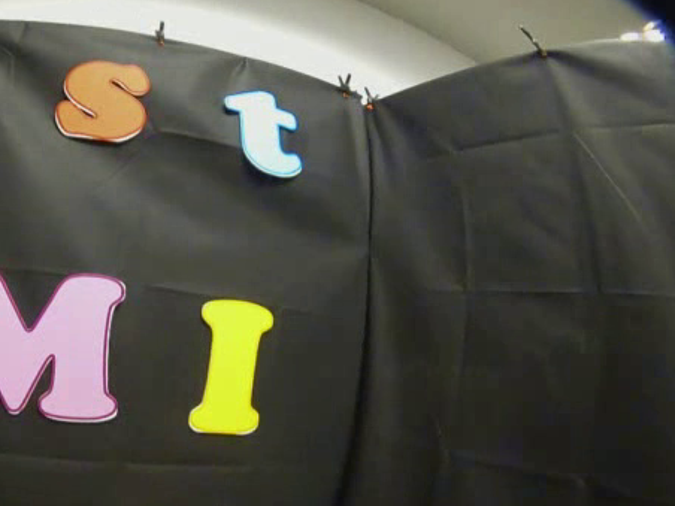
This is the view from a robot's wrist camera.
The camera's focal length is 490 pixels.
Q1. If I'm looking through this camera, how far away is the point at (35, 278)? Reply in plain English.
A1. Roughly 0.765 m from the viewpoint.

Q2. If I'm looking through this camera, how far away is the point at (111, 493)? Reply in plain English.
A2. Roughly 0.740 m from the viewpoint.

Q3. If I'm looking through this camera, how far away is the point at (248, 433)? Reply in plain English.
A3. Roughly 0.980 m from the viewpoint.

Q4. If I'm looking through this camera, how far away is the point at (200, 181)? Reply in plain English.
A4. Roughly 1.091 m from the viewpoint.

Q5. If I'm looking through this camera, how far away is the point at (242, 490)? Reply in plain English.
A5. Roughly 0.937 m from the viewpoint.

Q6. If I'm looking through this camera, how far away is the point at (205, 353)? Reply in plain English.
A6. Roughly 0.960 m from the viewpoint.

